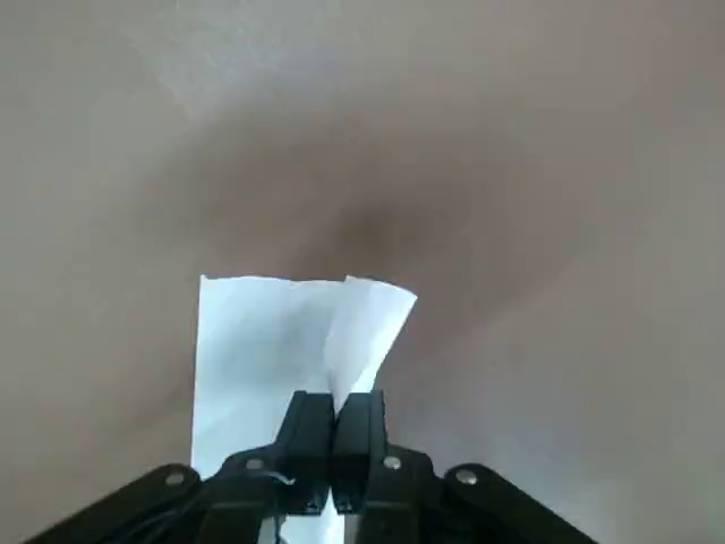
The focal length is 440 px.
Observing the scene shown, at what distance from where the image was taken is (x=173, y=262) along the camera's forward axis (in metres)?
0.176

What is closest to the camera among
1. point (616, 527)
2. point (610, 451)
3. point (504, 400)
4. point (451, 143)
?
point (451, 143)

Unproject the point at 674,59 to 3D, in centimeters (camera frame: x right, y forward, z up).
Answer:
(12.4, 17.4, 8.7)

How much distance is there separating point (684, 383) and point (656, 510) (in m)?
0.094

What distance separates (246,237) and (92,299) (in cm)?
6.8

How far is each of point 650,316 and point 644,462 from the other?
0.098 meters

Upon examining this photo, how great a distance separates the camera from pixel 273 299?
0.614 ft

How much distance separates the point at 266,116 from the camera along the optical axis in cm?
16.2

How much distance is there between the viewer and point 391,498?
8.8cm

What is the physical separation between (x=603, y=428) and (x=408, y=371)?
12.1 cm

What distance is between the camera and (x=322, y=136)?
167 mm

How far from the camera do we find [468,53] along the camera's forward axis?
0.163 meters

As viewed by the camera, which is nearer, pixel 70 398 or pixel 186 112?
pixel 186 112

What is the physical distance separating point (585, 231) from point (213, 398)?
0.185 metres

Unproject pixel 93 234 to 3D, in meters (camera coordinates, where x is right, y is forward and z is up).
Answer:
(-0.105, 0.168, 0.016)

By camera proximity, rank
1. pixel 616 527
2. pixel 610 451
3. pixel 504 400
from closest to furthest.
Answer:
pixel 504 400 → pixel 610 451 → pixel 616 527

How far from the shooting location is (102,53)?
0.148 meters

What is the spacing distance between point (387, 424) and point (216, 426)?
0.082 meters

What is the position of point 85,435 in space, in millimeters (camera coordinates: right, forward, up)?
(-128, 198, -73)

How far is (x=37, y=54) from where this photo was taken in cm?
14.6

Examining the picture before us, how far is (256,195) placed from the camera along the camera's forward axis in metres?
0.171

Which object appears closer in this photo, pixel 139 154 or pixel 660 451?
pixel 139 154

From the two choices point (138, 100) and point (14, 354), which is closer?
point (138, 100)
